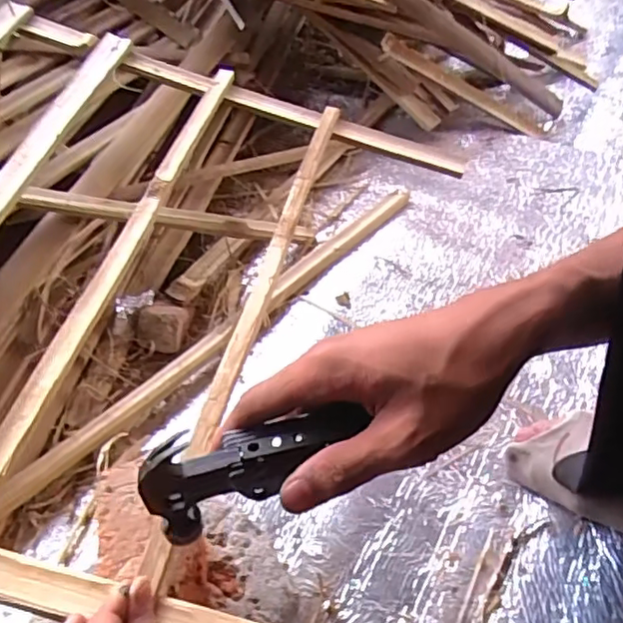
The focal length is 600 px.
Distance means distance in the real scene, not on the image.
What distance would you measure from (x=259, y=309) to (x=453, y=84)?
506mm

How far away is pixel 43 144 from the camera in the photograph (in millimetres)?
523

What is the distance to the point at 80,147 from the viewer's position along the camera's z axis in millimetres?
658

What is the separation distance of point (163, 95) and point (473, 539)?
1.860ft

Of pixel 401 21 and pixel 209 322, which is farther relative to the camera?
pixel 401 21

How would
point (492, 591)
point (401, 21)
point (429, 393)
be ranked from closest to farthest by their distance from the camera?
1. point (429, 393)
2. point (492, 591)
3. point (401, 21)

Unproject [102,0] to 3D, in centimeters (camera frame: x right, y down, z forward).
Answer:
(-27.1, -40.3, 77.1)

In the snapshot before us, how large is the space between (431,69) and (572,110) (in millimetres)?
202

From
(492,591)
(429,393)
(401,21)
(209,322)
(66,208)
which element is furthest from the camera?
(401,21)

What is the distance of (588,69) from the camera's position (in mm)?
857

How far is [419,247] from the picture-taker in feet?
2.204

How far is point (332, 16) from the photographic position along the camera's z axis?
2.527ft

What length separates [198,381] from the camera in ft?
1.981

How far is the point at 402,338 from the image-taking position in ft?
0.897

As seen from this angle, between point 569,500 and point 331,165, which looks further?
point 331,165

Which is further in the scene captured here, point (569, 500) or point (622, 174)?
point (622, 174)

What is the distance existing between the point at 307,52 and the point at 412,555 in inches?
29.76

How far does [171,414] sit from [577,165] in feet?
1.858

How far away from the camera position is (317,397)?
276 mm

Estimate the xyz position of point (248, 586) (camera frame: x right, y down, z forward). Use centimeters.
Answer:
(-4.2, 18.1, 39.2)

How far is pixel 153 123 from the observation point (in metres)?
0.701

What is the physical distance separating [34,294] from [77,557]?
9.97 inches

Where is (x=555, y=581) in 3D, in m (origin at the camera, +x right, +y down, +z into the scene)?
(0.194, 0.215, 0.473)
